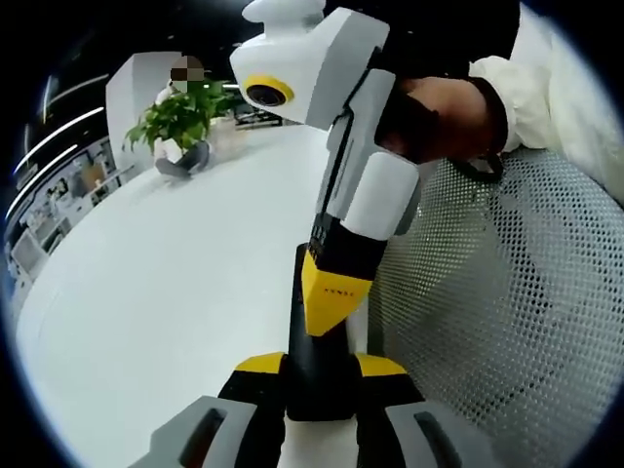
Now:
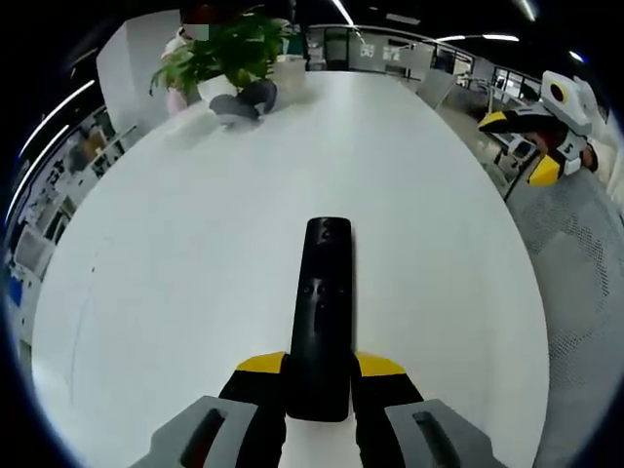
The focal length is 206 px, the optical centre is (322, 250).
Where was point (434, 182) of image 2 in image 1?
[267, 217]
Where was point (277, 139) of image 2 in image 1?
[184, 196]
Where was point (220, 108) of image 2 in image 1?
[162, 169]
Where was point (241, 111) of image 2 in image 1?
[175, 172]
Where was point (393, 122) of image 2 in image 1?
[287, 168]
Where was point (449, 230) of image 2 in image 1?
[242, 257]
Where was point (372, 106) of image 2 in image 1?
[285, 157]
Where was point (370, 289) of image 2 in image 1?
[155, 294]
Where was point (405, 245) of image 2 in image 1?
[192, 268]
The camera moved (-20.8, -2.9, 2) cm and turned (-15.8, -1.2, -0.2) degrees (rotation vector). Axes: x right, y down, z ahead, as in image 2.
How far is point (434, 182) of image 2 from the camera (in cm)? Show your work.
In image 1: (267, 217)
Lens distortion: too large to triangulate
Depth by eye ≈ 22.2 cm
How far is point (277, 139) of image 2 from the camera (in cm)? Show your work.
In image 1: (184, 196)
Lens distortion: too large to triangulate
Depth by eye ≈ 29.2 cm
